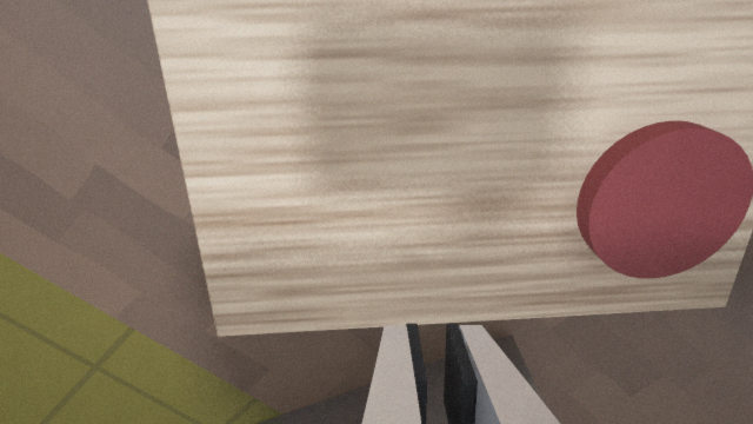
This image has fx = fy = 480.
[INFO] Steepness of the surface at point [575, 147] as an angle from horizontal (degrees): 0 degrees
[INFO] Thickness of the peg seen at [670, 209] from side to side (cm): 5 cm
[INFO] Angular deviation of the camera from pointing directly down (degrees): 26 degrees
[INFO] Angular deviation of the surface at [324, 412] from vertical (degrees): 0 degrees
